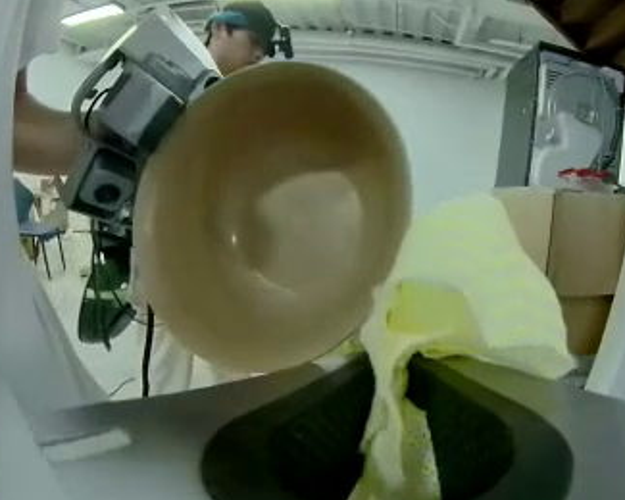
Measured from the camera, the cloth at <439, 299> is 94 millimetres away.
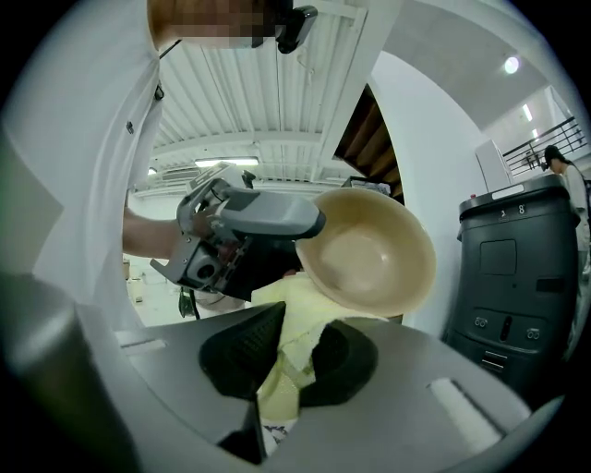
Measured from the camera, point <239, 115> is 1533 millimetres away.
